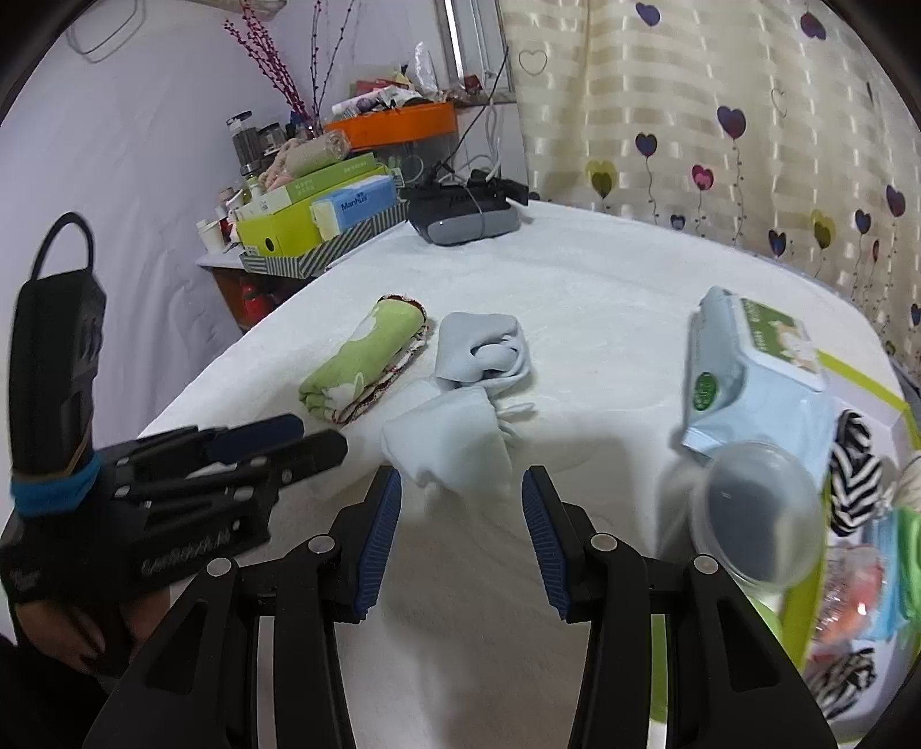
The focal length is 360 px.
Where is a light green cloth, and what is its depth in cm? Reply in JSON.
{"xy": [346, 386], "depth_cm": 22.3}
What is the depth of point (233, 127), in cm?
67.4
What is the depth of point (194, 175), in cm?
67.6
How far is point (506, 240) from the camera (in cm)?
42.4
